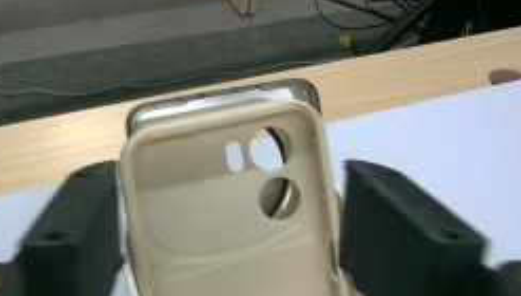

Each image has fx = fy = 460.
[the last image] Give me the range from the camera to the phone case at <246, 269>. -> Around 182mm.
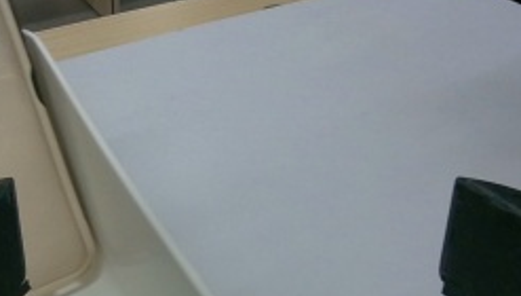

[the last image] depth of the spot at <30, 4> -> About 1800mm.
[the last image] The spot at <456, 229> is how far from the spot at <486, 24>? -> Around 529mm, point to point.
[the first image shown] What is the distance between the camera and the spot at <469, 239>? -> That's 77mm.
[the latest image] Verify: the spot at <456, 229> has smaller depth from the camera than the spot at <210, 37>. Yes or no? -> yes
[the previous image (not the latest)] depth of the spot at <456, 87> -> Approximately 478mm.
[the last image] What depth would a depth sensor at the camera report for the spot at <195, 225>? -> About 273mm from the camera.
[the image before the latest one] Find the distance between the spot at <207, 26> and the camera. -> About 1738mm from the camera.
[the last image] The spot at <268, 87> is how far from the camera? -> 396mm from the camera.
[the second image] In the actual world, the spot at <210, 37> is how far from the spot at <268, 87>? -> 95mm or so.
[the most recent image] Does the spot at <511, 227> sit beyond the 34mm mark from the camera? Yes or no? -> yes
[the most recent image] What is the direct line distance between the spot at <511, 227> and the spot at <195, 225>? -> That's roughly 211mm.
